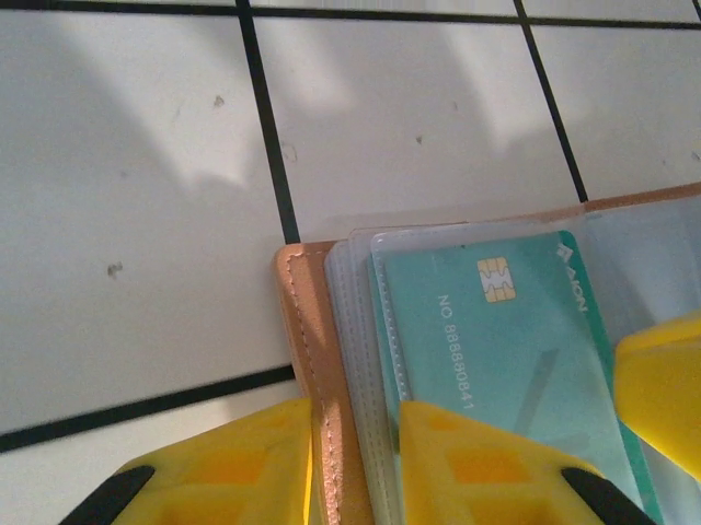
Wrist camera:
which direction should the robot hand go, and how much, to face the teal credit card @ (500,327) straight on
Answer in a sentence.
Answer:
The alignment correction needed for the teal credit card @ (500,327) in the end effector's frame is 3.5 cm to the right and 1.2 cm up.
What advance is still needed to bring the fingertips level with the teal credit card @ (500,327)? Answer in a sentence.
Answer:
Looking down the gripper's axis, the fingertips are behind the teal credit card @ (500,327) by 1.8 cm.
